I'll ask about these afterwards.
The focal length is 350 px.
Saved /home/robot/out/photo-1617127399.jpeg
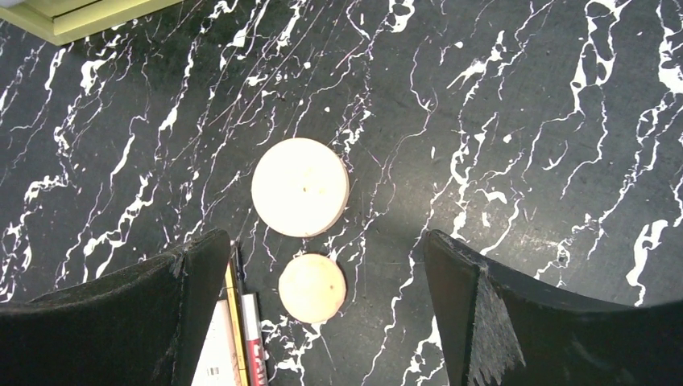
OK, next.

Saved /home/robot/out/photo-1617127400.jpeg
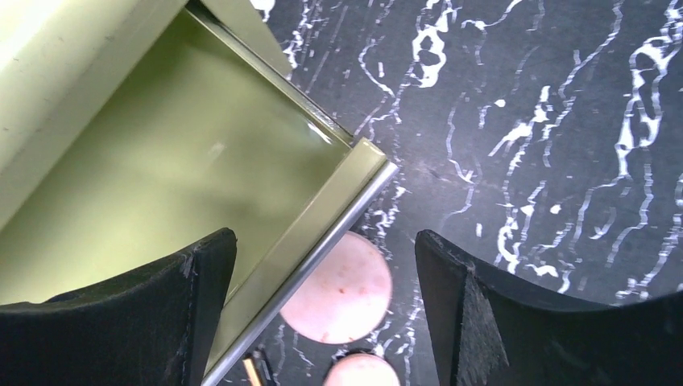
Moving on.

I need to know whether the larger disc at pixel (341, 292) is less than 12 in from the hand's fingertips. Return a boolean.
True

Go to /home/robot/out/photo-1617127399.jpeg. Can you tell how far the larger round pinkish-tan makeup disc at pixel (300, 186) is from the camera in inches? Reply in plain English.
Looks like 12.1 in.

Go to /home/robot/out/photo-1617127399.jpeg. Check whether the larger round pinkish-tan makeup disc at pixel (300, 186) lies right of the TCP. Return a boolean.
False

